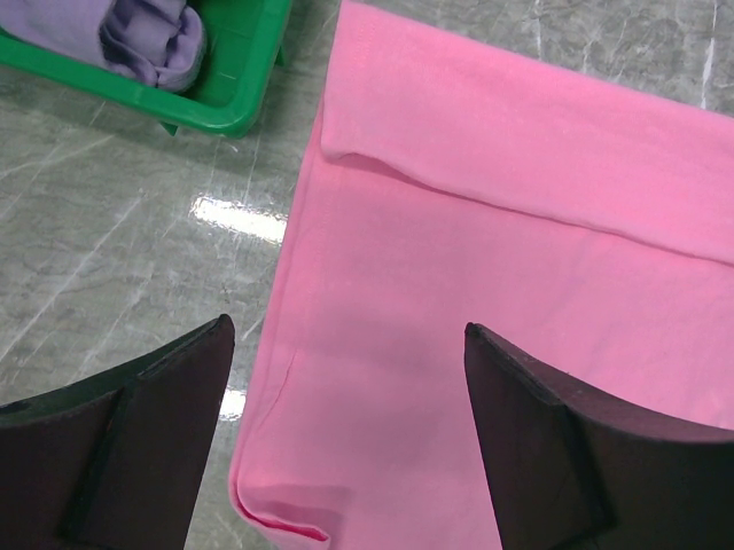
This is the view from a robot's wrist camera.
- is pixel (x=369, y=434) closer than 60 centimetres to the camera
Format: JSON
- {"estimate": true}
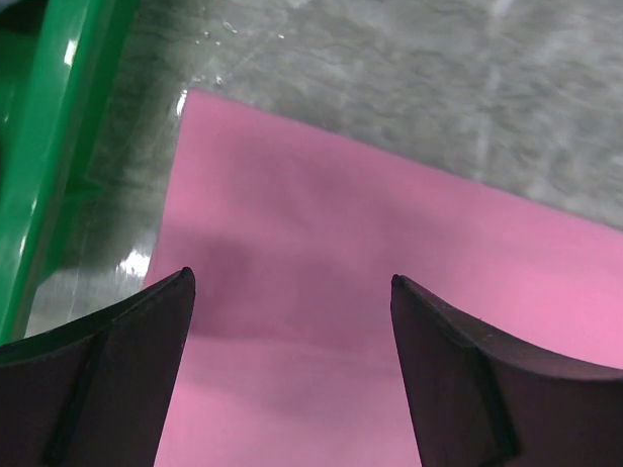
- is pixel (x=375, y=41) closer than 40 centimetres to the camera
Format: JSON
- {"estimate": true}
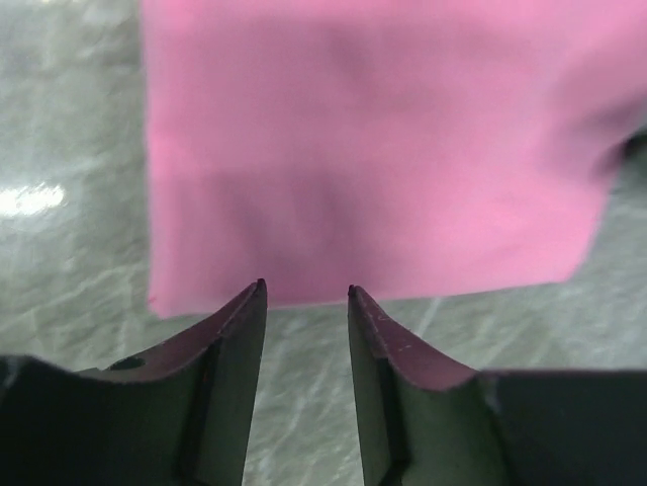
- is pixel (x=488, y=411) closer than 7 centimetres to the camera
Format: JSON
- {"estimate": true}
